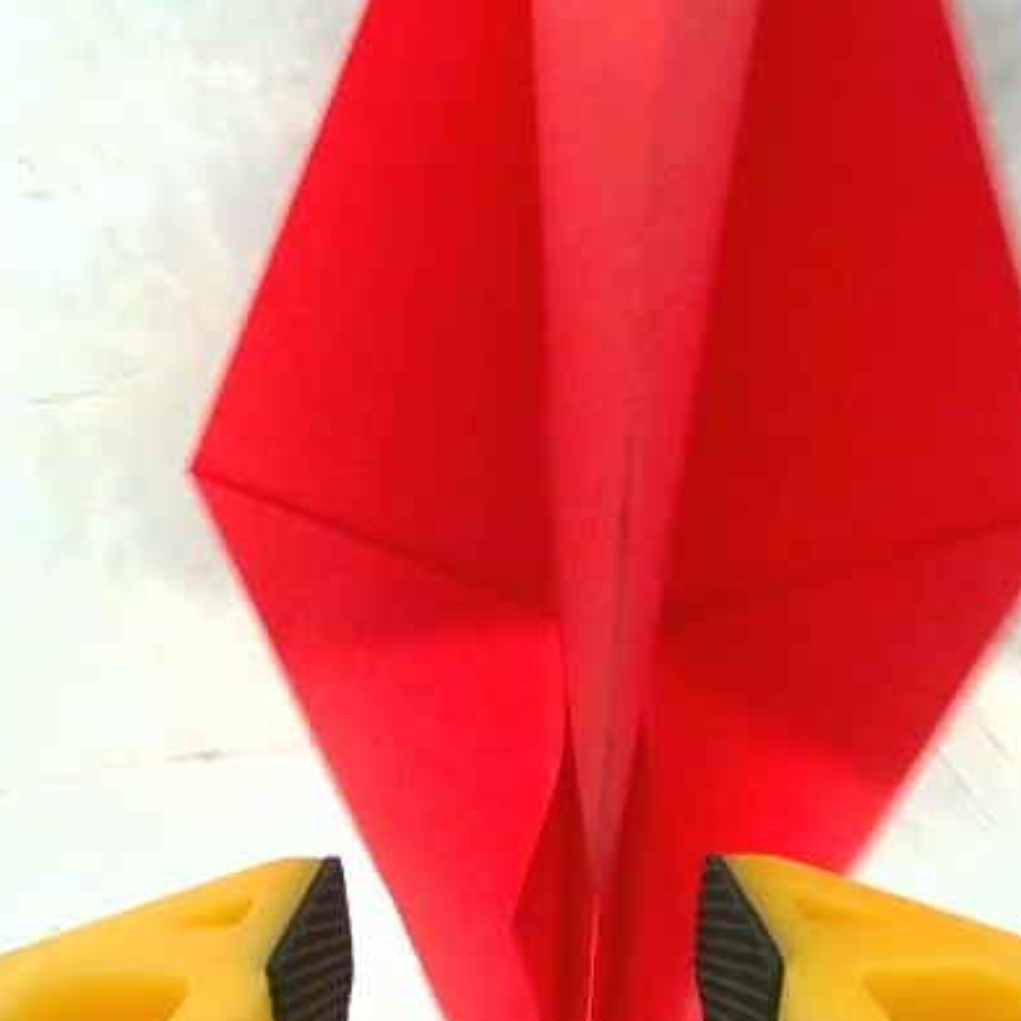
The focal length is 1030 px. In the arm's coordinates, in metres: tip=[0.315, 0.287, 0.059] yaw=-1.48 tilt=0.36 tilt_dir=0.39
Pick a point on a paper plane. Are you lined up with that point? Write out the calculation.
Paper plane: pixel (636, 493)
Spot straight below the gripper: (557, 749)
Gap right in the picture ≈ 0.010 m
Gap up in the picture ≈ 0.034 m
Picture right, in the arm's axes = (cos(yaw), sin(yaw)) = (cos(-1.48), sin(-1.48)) = (0.091, -0.996)
Picture up, in the arm's axes = (-sin(yaw), cos(yaw)) = (0.996, 0.091)
Move = gap right × picture right + gap up × picture up = 0.010 × (0.091, -0.996) + 0.034 × (0.996, 0.091) = (0.035, -0.007) m
New position = tip + move = (0.315, 0.287) + (0.035, -0.007) = (0.350, 0.280) m
Distance to move = √(0.035² + (-0.007)²) = 0.036 m
Lined up (within 0.02 m)? 0.036 ≥ 0.02, so no
